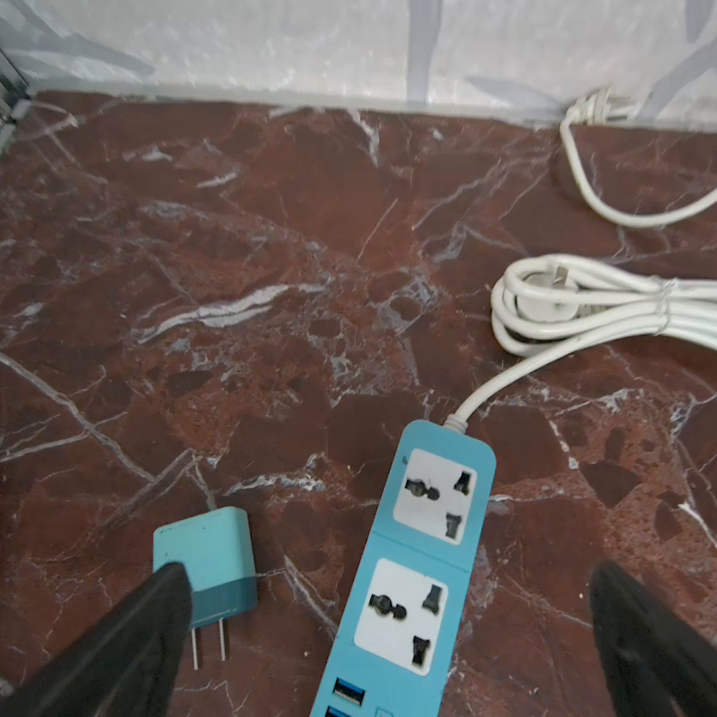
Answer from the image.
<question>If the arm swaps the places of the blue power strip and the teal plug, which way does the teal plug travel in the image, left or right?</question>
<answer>Right.</answer>
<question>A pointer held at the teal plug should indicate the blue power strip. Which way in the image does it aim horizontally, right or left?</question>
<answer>Right.</answer>
